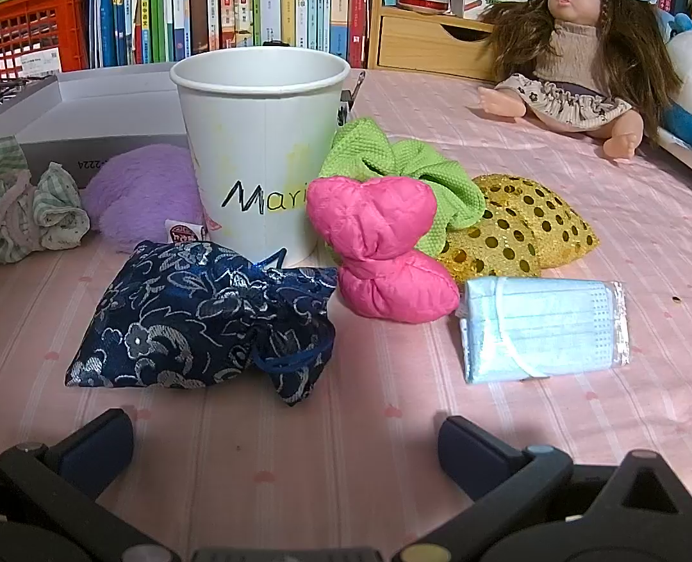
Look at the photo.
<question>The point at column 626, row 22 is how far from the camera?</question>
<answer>38.1 cm</answer>
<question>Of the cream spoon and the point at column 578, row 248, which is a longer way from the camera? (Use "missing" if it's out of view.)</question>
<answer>missing</answer>
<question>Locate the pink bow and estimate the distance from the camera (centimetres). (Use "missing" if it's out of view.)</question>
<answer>column 383, row 250, 16.1 cm</answer>
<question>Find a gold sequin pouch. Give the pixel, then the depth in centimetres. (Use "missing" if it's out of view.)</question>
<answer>column 517, row 231, 20.4 cm</answer>
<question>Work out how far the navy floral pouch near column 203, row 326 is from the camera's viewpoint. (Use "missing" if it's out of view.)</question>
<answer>14.5 cm</answer>
